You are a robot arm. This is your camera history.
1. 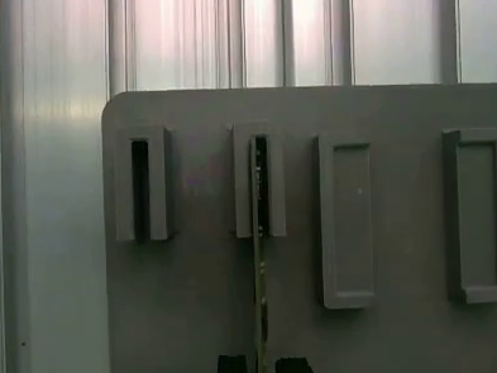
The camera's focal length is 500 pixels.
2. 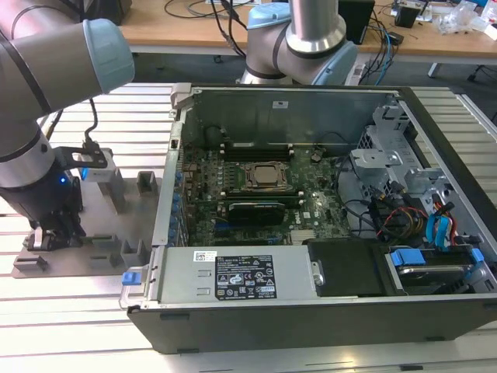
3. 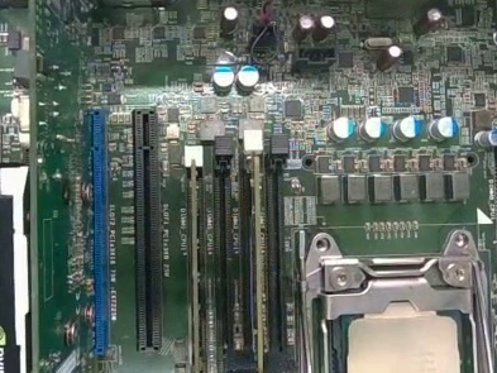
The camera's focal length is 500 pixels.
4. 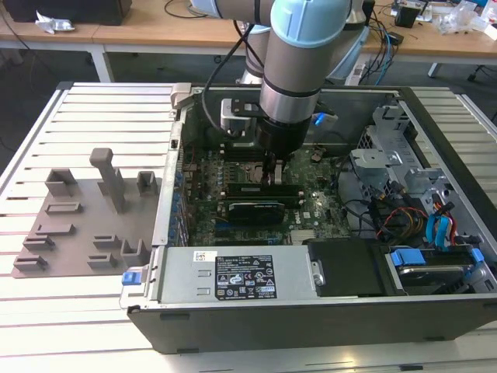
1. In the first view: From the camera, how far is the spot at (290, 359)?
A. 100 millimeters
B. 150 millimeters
B
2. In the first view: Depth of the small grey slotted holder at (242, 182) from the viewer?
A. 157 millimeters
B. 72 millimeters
A
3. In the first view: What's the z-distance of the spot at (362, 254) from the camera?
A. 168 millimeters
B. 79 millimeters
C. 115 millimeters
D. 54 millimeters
A
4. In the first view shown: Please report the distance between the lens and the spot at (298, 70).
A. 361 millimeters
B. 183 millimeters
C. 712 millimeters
B
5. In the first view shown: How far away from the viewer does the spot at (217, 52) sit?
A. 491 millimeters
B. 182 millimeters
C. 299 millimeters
B
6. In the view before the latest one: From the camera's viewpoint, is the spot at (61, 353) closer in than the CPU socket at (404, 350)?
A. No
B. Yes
B
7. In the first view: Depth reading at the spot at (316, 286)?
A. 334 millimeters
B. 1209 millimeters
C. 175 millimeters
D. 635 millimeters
C
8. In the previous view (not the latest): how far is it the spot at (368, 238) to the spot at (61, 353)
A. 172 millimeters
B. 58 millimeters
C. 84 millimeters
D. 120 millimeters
D
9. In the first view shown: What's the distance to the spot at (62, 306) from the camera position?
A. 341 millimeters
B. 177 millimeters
B
